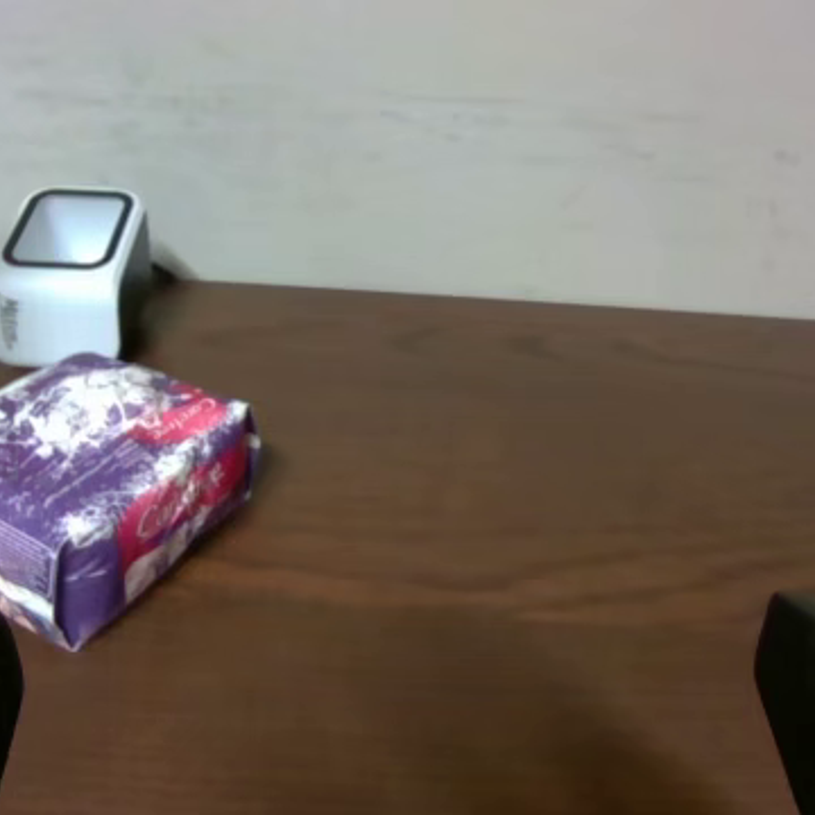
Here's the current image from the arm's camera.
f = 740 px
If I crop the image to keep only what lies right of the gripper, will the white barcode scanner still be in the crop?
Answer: no
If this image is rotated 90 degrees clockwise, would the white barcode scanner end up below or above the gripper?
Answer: above
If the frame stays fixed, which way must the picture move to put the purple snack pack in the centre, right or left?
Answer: right
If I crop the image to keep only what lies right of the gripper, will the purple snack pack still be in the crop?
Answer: no
